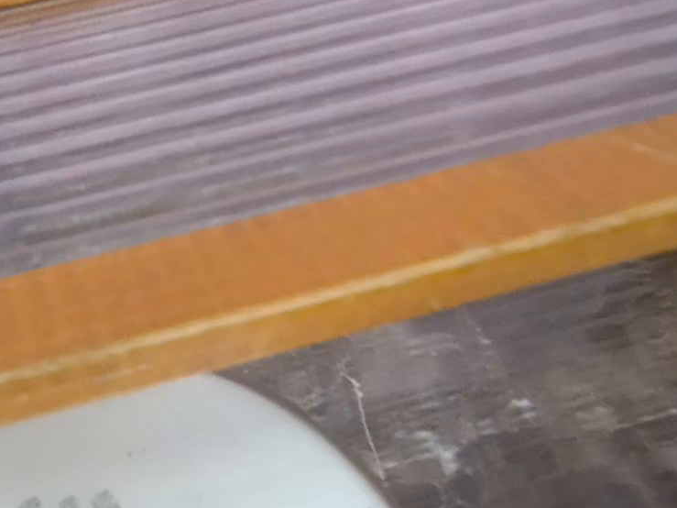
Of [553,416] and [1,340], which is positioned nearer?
[1,340]

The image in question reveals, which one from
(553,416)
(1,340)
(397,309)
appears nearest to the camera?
(1,340)

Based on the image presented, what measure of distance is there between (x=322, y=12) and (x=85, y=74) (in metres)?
0.055

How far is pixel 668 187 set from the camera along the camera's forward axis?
0.111 meters

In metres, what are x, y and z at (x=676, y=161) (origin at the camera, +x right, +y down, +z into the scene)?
(0.045, -0.011, 0.116)

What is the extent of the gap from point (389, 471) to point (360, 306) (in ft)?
0.586

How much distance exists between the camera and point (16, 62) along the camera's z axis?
125 millimetres

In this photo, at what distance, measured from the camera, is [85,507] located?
63 millimetres

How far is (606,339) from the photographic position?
32.0 centimetres

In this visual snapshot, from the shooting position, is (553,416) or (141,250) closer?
(141,250)

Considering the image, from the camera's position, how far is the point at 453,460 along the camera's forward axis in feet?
0.854

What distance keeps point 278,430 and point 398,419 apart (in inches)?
7.88

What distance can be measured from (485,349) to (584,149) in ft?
0.649

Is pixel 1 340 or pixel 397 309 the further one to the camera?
pixel 397 309

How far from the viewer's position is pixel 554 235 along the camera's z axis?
10.1 cm

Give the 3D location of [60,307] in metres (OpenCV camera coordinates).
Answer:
(-0.036, 0.006, 0.075)

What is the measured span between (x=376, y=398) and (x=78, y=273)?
20.8cm

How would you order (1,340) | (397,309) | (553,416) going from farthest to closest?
(553,416) > (397,309) > (1,340)

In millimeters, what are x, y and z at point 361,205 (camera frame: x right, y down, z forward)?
(2, -6, 101)

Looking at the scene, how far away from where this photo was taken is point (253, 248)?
0.091m

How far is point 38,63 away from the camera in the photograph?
126 millimetres

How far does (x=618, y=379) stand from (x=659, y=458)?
0.115 ft

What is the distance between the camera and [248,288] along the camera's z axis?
8.4cm
